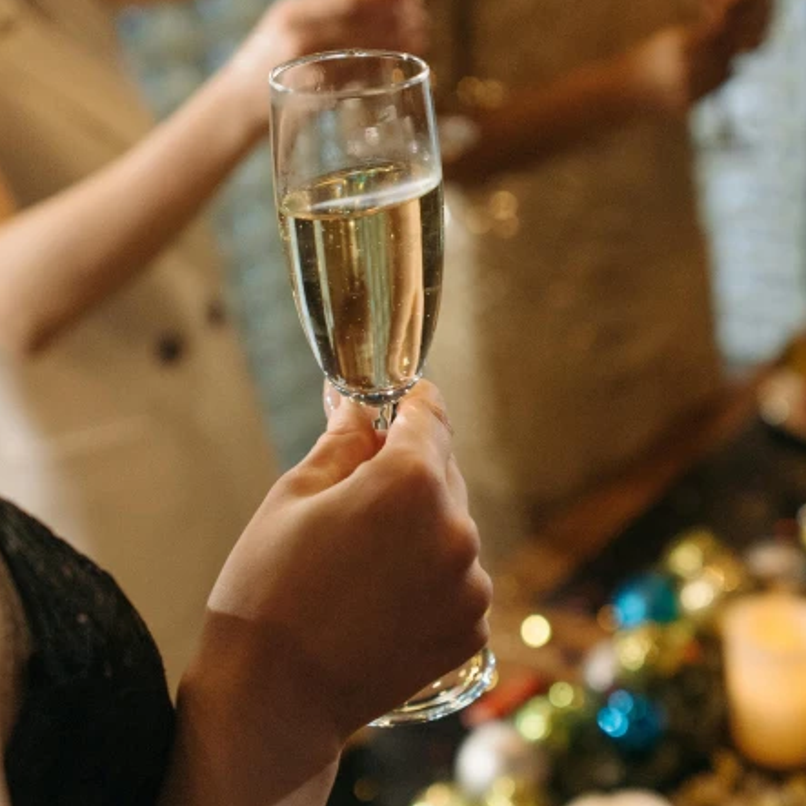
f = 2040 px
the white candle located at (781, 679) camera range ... 4 ft
